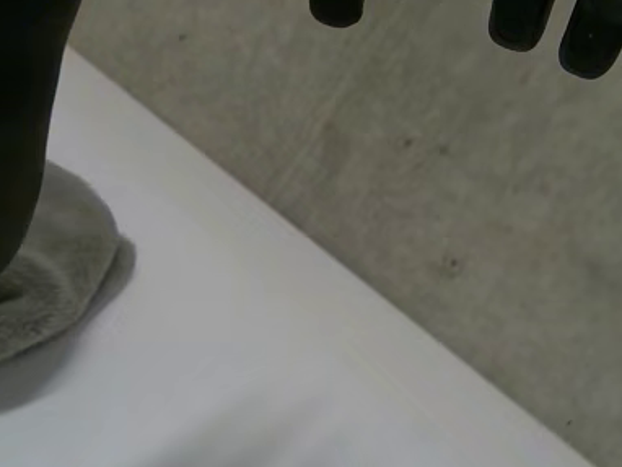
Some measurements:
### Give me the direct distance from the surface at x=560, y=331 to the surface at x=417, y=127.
251 millimeters.

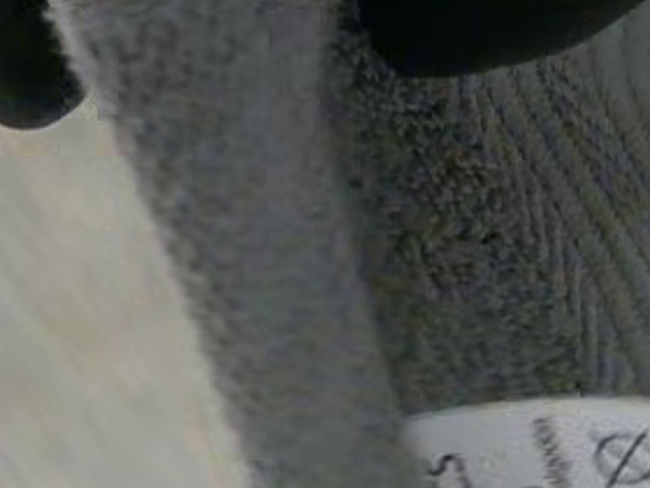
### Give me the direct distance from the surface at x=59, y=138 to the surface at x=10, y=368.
170 millimeters.

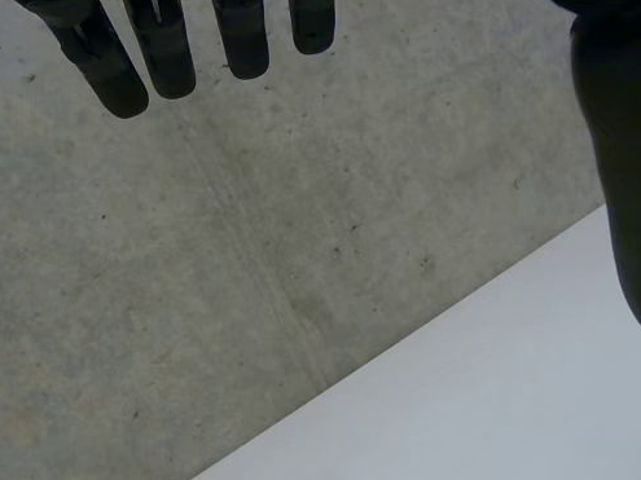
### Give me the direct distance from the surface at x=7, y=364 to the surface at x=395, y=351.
449 millimeters.

